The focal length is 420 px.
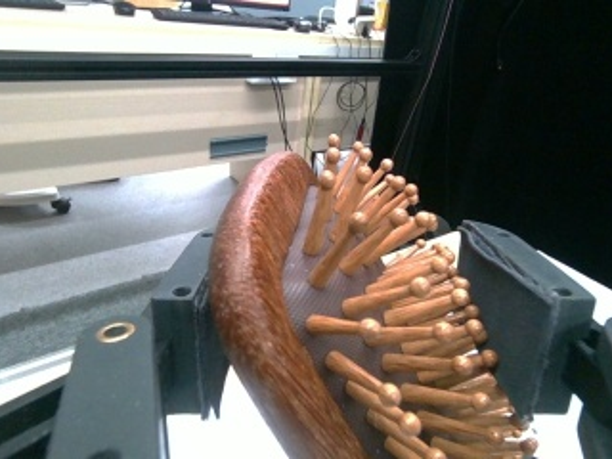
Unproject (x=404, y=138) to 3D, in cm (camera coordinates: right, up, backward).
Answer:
(31.6, 29.1, -133.0)

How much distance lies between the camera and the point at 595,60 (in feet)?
3.413

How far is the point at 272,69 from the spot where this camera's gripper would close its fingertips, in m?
0.956

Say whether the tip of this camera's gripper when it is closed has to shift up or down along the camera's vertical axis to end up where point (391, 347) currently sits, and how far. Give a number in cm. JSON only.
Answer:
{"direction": "down", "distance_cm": 1.8}

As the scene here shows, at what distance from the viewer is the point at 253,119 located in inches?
54.53

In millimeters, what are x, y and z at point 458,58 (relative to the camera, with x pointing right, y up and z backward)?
(455, 512, -1236)

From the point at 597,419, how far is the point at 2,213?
1.903 meters

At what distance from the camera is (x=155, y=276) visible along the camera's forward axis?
4.365 ft

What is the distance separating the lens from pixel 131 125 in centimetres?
117.1

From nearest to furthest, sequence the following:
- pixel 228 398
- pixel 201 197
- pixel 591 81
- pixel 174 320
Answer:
1. pixel 174 320
2. pixel 228 398
3. pixel 591 81
4. pixel 201 197

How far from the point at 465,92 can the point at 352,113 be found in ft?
1.454

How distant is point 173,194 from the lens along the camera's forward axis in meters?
1.829

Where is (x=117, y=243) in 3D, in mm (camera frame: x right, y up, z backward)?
(-665, -51, -1462)

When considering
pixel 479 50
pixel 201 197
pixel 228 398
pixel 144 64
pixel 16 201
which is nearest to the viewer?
pixel 228 398

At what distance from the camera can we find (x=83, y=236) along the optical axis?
1.478 m

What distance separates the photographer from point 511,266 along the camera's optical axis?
0.287 feet

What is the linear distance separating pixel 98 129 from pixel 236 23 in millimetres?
545

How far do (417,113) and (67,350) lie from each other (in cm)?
117.9

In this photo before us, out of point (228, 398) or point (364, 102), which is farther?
point (364, 102)

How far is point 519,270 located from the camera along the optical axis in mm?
85

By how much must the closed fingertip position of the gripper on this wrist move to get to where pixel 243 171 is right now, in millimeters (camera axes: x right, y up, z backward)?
(-297, 277, -1807)

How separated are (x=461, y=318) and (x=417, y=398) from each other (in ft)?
0.067

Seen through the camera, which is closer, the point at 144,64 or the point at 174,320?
the point at 174,320

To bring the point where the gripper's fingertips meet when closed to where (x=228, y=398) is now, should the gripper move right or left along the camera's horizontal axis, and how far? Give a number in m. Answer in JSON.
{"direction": "left", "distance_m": 0.062}

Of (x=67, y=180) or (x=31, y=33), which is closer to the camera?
(x=31, y=33)

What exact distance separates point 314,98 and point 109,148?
69.7 centimetres

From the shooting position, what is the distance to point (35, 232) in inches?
57.88
